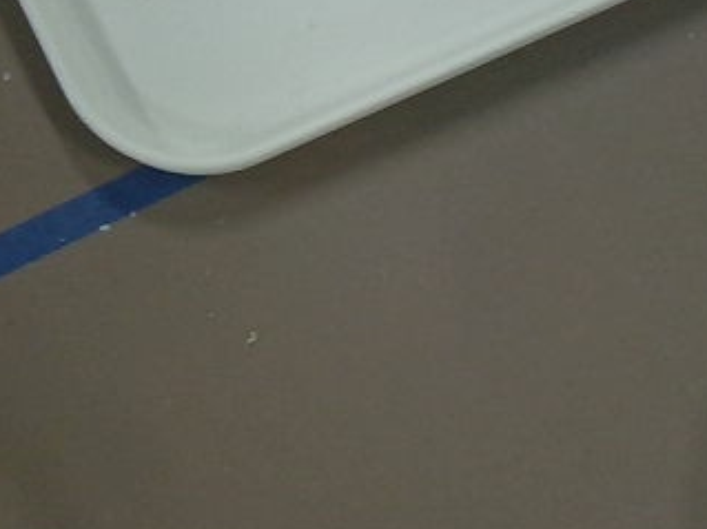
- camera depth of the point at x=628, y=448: 25.7 cm
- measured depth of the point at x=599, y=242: 26.7 cm
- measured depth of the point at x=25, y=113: 26.2 cm
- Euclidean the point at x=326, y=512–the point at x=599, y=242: 9.9 cm
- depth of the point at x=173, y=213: 26.0 cm
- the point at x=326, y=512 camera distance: 24.9 cm
